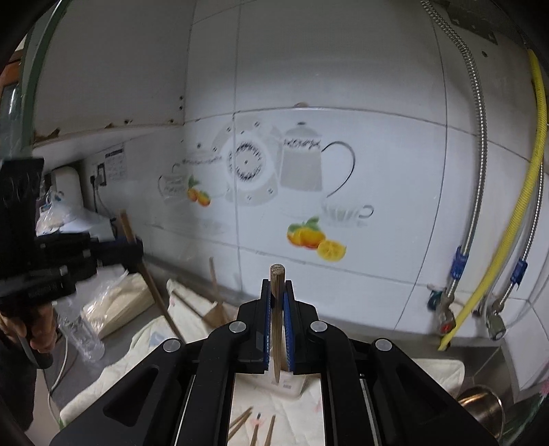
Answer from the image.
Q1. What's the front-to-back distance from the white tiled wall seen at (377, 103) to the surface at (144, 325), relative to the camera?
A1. 0.239 m

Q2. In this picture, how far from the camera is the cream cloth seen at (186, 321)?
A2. 0.465 m

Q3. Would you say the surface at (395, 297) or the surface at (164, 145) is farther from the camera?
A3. the surface at (164, 145)

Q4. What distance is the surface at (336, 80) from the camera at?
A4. 0.229 m

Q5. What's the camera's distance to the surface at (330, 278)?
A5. 0.347 m

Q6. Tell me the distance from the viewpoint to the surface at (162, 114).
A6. 0.301 m

